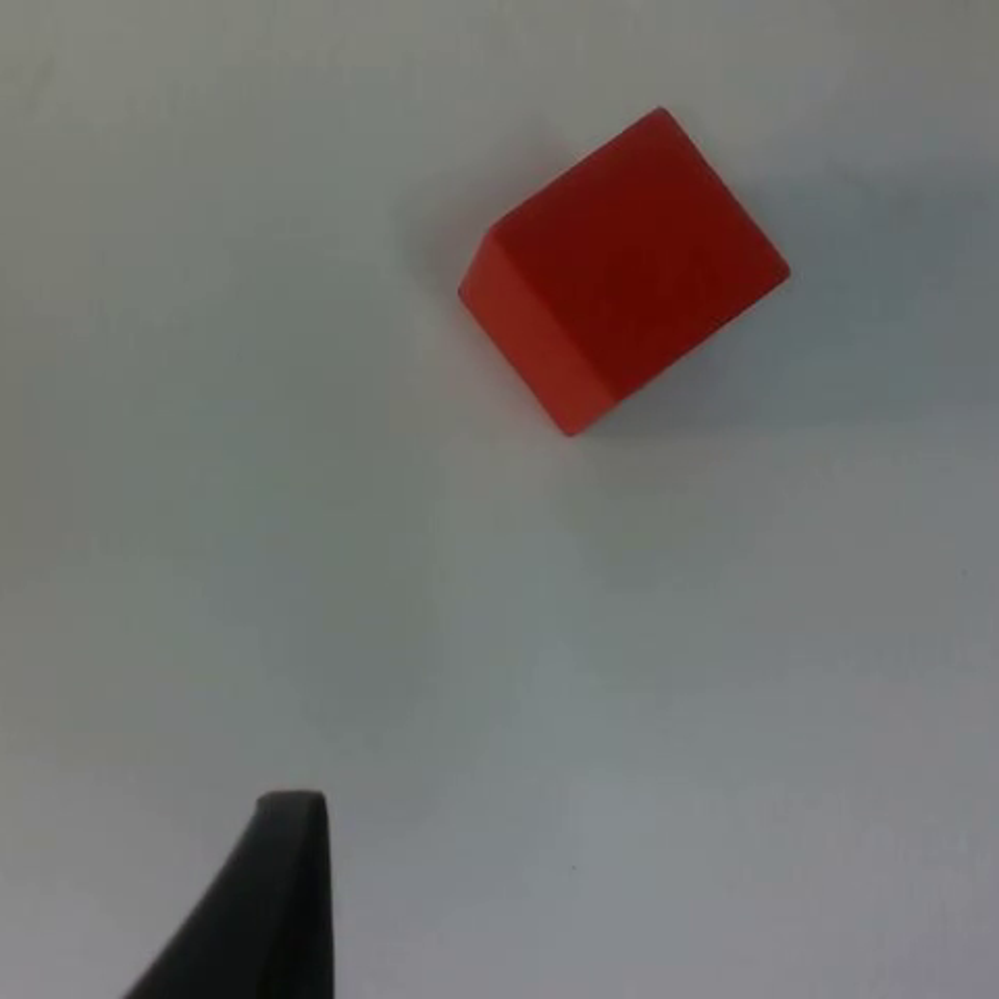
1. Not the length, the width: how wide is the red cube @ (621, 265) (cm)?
6.4 centimeters or so.
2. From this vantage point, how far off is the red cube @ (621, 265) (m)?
Around 0.283 meters.
